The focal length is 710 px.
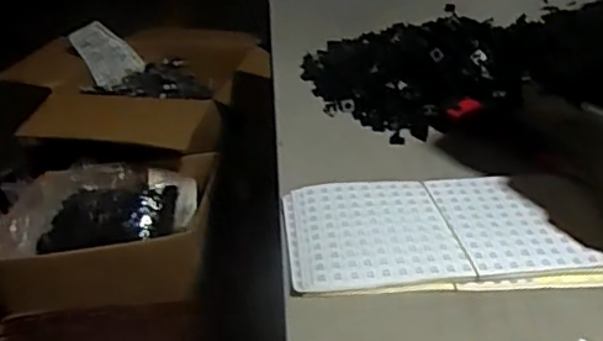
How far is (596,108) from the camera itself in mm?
716

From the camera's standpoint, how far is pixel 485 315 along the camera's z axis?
1.579 ft

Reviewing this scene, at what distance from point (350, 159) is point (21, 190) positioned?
2.086 feet

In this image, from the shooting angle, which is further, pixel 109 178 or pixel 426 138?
pixel 109 178

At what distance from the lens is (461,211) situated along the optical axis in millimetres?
562

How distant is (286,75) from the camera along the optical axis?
0.787 metres

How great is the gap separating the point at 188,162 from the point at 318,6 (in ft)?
1.061

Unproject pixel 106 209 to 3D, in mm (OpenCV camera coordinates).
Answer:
(-270, 54, 994)

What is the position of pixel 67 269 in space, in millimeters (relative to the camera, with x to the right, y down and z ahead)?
(-307, 130, 941)

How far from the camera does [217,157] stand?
3.656ft

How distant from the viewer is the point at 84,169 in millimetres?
1098

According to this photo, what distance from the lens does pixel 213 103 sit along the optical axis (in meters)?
1.131

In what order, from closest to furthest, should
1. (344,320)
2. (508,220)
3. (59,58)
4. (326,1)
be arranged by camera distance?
(344,320) < (508,220) < (326,1) < (59,58)

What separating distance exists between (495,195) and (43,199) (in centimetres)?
74.0

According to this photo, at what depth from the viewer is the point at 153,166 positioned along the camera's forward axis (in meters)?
1.135

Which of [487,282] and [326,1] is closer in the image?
[487,282]

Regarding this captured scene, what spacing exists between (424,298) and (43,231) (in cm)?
70.9

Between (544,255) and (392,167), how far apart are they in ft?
0.542

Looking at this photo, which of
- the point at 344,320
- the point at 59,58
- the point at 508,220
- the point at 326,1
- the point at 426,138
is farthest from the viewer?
the point at 59,58

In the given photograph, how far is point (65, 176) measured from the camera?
1092 millimetres

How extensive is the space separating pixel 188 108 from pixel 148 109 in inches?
2.46

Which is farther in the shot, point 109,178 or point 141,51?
point 141,51

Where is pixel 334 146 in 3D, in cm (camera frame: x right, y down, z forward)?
(3.2, -2.3, 67.5)
